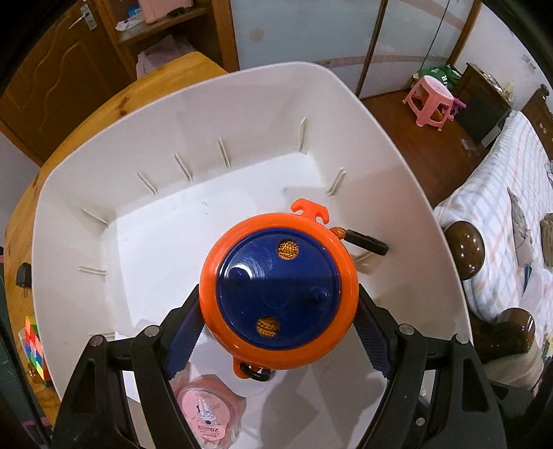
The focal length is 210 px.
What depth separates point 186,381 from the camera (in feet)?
0.415

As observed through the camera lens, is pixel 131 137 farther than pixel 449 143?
No

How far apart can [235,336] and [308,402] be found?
109mm

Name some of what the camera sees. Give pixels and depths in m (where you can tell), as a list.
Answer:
- colour cube [33, 342]
- round reel [279, 294]: 0.086 m
- black handle [366, 242]: 0.123 m
- black clip [256, 375]: 0.080 m
- black plug [24, 276]
- white bin [173, 114]: 0.117 m

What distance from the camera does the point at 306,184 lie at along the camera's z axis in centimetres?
17.9

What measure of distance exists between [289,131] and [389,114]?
1375mm

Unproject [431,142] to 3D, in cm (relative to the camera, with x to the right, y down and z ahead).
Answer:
(103.5, -59.2, 105.6)

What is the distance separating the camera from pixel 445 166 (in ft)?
3.286

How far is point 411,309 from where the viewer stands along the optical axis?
107 mm

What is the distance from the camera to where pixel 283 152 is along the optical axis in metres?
0.188

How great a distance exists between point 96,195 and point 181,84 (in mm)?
216

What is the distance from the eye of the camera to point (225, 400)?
0.113 m

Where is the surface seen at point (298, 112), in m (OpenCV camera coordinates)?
(0.017, -0.095, 0.152)

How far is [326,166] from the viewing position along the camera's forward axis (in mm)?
170

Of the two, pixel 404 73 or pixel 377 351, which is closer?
pixel 377 351

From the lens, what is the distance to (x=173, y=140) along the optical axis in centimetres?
13.7

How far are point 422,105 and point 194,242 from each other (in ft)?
5.711

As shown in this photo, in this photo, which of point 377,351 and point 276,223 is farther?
point 276,223
